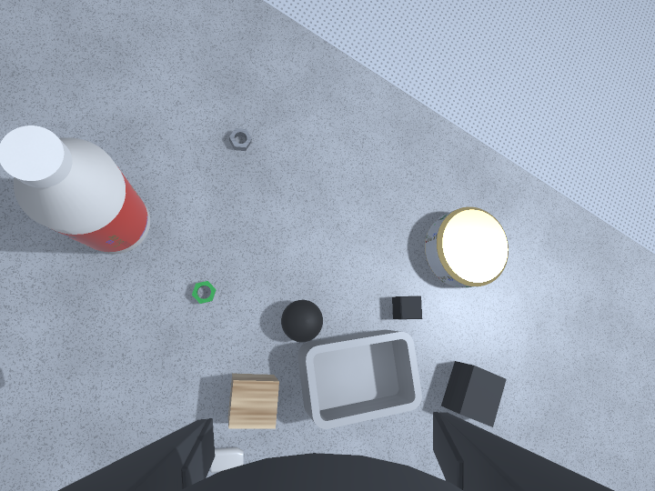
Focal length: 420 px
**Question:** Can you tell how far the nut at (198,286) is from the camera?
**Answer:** 39.2cm.

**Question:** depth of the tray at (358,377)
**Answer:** The camera is 42.4cm from the tray at (358,377).

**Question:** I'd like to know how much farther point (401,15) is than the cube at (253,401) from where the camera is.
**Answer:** Around 117.9cm deeper.

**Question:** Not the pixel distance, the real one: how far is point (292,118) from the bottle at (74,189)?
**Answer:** I'd say 25.2cm.

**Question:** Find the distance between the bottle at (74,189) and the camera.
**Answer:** Roughly 24.7cm.

